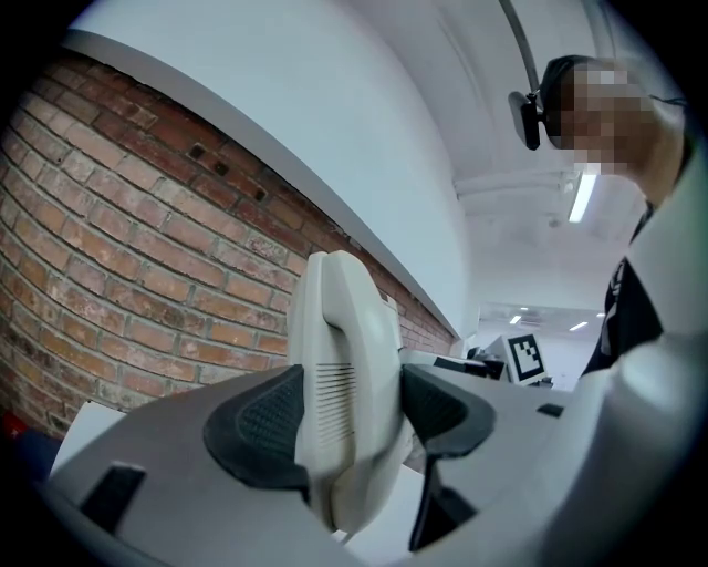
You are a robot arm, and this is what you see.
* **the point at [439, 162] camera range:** 113.8 cm
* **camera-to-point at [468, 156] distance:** 138.1 cm
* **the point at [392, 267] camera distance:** 70.4 cm
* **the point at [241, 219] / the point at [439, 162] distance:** 154.4 cm
